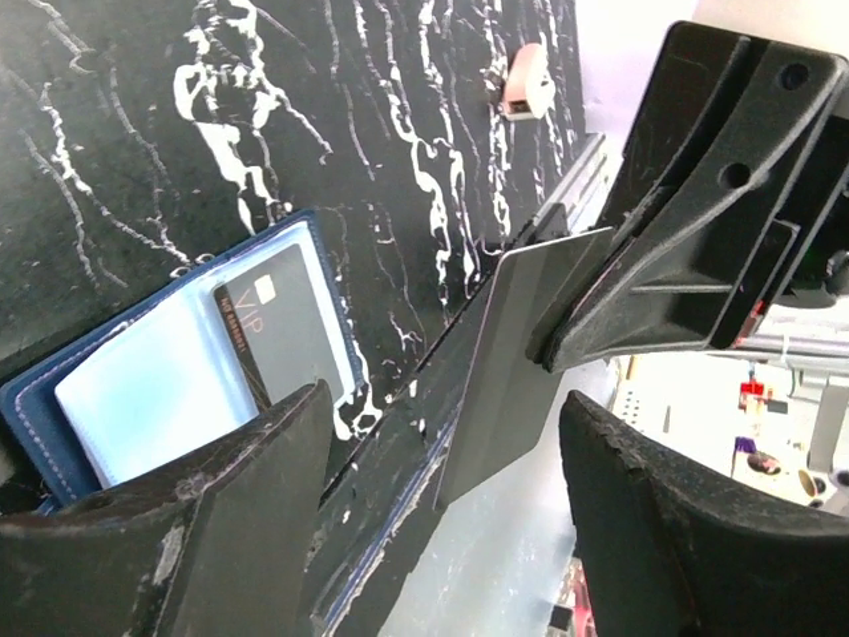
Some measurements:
Best lateral move for the gripper to clear the card holder at x=137, y=394: right.
Relative to the grey credit card, the gripper is on the right.
